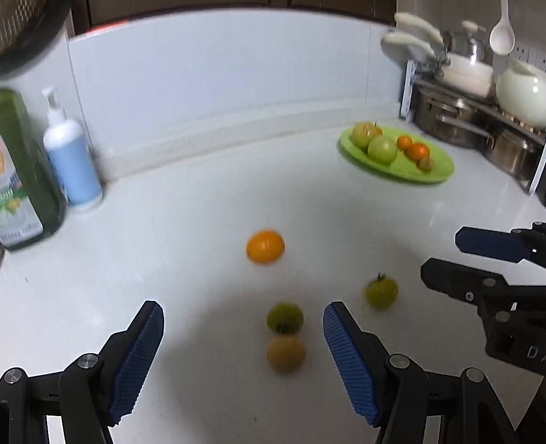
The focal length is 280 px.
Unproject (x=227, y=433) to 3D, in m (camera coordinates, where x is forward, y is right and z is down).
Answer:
(0.151, -0.027, 0.143)

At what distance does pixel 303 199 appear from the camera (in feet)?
1.21

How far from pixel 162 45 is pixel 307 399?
1.565 ft

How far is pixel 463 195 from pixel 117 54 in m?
0.59

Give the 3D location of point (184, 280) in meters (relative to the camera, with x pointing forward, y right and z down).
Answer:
(0.259, -0.085, 0.056)

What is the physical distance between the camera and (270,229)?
32.0cm

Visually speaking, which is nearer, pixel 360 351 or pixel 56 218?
pixel 360 351

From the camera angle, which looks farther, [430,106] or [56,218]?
[430,106]

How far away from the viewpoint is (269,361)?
0.600 feet

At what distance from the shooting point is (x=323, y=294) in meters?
0.25

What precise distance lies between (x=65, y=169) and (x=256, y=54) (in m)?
0.36

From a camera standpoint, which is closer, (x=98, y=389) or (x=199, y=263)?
(x=98, y=389)

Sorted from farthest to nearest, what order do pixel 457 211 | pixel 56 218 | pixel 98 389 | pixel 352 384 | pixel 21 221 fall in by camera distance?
1. pixel 457 211
2. pixel 56 218
3. pixel 21 221
4. pixel 352 384
5. pixel 98 389

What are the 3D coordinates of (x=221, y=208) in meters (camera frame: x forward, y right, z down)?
(0.350, -0.064, -0.017)

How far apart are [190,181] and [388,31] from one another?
0.58 metres

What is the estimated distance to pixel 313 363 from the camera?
0.20 metres

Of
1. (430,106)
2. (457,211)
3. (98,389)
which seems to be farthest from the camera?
(430,106)

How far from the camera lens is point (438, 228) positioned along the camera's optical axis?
326 mm

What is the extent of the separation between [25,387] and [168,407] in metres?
0.14

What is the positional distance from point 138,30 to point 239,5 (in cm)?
21.1

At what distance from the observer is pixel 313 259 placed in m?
0.28

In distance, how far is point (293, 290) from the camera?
0.831ft

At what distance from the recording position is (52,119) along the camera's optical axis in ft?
0.85
